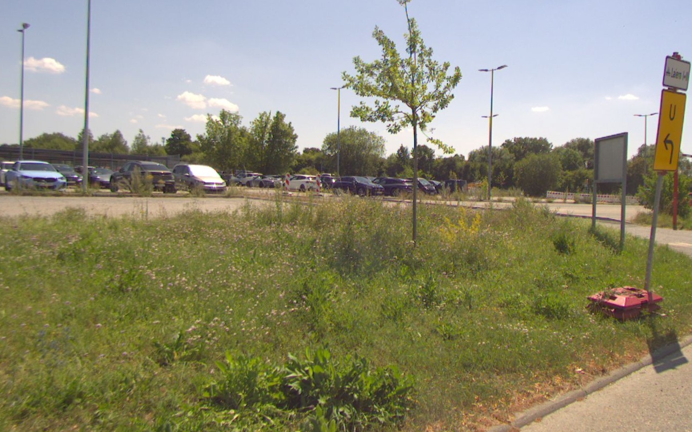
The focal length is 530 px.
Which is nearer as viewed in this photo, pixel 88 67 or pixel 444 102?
pixel 444 102

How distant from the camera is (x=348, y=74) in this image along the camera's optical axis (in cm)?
866

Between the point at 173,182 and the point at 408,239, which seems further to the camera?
the point at 173,182

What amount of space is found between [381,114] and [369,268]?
2930 mm

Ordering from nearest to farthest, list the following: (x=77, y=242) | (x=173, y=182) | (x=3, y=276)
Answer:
1. (x=3, y=276)
2. (x=77, y=242)
3. (x=173, y=182)

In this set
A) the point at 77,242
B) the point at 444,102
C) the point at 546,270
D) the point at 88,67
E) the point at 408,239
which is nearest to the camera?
the point at 77,242

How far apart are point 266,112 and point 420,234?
2298 inches

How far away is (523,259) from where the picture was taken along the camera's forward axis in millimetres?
8353

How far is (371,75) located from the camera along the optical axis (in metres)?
8.04

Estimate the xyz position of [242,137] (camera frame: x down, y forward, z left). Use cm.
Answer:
(-926, 6431, 1253)

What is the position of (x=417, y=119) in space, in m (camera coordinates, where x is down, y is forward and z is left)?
(-1.49, 8.38, -1.14)

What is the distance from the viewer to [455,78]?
8187mm

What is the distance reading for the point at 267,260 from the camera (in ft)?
24.2

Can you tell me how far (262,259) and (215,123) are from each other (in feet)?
195

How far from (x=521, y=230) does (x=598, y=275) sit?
349 centimetres

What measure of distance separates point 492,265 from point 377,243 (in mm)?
1759

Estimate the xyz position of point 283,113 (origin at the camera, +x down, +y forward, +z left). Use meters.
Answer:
(-12.19, 64.68, 7.68)

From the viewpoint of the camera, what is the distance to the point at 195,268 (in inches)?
233

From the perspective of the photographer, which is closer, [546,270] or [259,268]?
[259,268]

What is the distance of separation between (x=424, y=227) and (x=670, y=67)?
16.1 feet

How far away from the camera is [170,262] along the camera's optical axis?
6510mm

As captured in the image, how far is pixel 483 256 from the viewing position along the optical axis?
25.6 ft

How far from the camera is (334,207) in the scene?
10120mm
